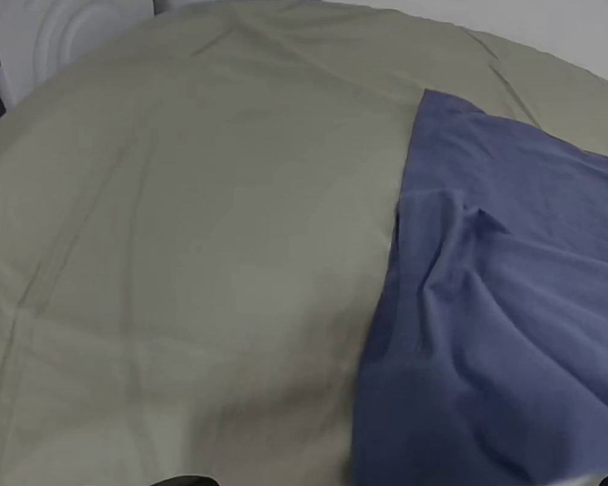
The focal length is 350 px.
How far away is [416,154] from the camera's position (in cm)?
26.2

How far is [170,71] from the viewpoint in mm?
423

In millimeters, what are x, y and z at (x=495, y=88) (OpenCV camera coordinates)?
(229, -214, 380)

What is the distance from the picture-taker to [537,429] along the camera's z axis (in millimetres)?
111

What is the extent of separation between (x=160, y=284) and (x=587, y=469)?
0.798 ft

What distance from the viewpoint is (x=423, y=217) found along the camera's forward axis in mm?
212

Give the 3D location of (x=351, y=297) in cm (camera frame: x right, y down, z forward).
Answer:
(2.4, 2.8, 17.6)

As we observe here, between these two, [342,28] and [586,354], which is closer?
[586,354]

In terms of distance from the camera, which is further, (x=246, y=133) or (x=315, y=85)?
(x=315, y=85)

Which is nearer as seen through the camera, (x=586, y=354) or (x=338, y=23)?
(x=586, y=354)

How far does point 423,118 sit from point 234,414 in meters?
0.287

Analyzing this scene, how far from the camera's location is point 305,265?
0.192m

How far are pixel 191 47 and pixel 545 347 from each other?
0.591 meters

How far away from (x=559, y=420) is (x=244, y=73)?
0.439m

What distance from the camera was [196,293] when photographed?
0.609 feet

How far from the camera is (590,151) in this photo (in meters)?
0.291

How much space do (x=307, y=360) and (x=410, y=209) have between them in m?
0.120

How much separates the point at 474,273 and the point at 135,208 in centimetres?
23.1

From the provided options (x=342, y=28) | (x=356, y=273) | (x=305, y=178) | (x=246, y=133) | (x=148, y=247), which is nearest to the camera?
(x=356, y=273)

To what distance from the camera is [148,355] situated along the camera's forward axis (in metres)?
0.163

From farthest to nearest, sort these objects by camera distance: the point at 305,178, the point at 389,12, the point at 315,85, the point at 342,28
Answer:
the point at 389,12 > the point at 342,28 > the point at 315,85 > the point at 305,178

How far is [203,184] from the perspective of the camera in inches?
9.75

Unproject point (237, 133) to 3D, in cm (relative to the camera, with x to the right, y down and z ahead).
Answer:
(-6.0, -9.3, 29.1)
